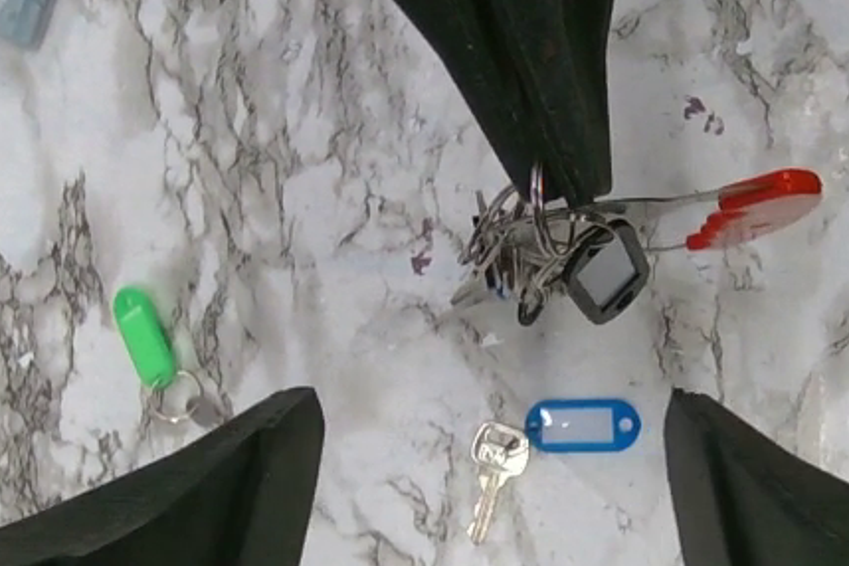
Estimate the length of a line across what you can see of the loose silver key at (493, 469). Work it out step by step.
Actual size ≈ 5.2 cm
Endpoints: (471, 539), (508, 426)
Size in pixels = √((508 - 471)² + (539 - 426)²) = 119 px
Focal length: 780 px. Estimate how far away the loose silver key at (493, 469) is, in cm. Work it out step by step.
Depth = focal length × actual size / size in pixels = 780 × 5.2 / 119 = 34.1 cm
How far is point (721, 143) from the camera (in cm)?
33.0
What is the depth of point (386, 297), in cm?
34.5
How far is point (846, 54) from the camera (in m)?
0.33
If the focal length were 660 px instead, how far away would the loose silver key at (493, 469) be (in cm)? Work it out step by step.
Depth = focal length × actual size / size in pixels = 660 × 5.2 / 119 = 28.8 cm
